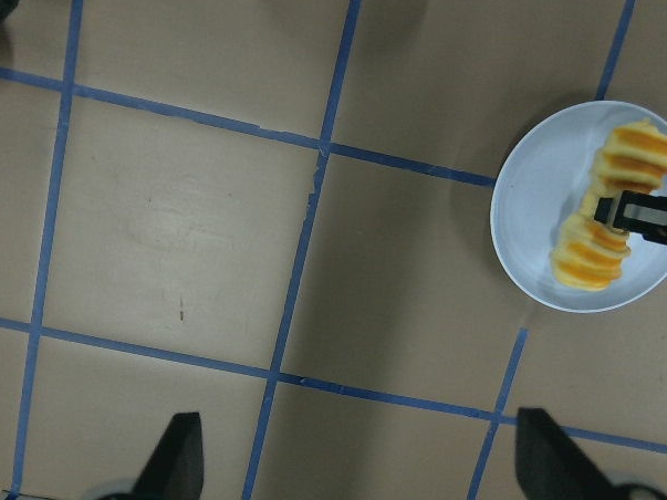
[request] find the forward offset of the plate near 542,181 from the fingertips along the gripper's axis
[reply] 13.7 inches
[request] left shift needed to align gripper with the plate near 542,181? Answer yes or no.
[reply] no
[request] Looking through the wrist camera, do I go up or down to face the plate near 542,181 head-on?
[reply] up
